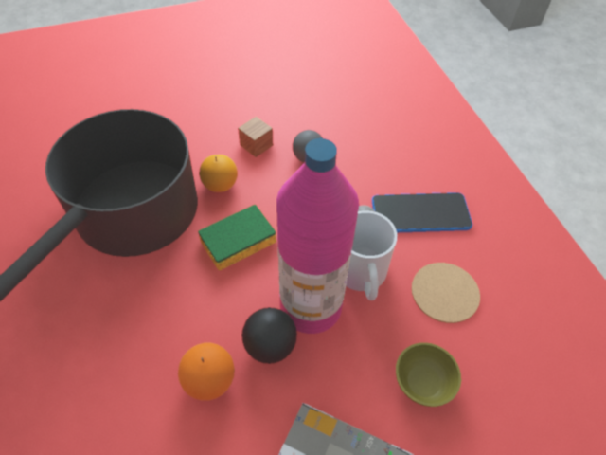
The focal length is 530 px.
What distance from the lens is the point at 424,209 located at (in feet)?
2.76

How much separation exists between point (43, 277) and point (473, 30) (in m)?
2.33

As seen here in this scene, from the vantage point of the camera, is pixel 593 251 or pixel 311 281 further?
pixel 593 251

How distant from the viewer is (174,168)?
35.04 inches

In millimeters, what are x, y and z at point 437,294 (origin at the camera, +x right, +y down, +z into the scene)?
(194, 96, 757)

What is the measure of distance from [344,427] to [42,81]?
0.86 metres

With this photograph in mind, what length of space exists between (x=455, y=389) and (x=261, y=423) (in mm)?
243

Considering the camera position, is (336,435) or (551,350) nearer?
(336,435)

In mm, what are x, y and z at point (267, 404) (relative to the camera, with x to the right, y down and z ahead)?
(-45, 222, 664)

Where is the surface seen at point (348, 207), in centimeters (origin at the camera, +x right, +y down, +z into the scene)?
(4.7, -2.1, 53.7)

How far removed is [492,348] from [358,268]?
0.21 metres

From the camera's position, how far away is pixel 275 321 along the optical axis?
654mm

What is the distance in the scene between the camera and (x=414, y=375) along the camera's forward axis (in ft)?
2.25

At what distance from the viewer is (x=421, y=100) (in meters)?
1.01

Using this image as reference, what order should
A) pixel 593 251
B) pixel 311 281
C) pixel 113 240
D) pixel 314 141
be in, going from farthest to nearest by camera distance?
pixel 593 251
pixel 113 240
pixel 311 281
pixel 314 141

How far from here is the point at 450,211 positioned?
33.11 inches

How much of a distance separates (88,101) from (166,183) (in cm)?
26.9

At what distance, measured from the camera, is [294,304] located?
667 mm

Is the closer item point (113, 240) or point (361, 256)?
point (361, 256)

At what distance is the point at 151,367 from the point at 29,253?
20.8 centimetres

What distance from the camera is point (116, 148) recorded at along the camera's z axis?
86.2 centimetres

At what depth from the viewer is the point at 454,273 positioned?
778 millimetres

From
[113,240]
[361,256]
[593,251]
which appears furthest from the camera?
[593,251]
